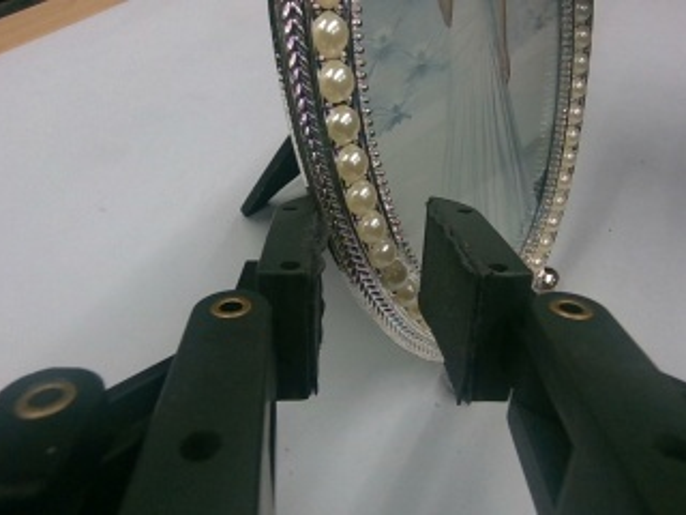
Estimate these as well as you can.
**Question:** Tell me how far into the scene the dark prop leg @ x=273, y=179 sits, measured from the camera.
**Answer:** 7.9 in.

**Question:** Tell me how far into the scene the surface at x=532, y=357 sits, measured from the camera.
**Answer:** 2.9 in.

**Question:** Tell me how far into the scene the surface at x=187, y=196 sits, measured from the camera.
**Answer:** 8.6 in.

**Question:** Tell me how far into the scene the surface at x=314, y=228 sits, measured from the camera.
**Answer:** 3.8 in.

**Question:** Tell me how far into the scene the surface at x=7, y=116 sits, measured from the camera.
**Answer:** 10.0 in.

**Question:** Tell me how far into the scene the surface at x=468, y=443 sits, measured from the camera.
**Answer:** 5.8 in.

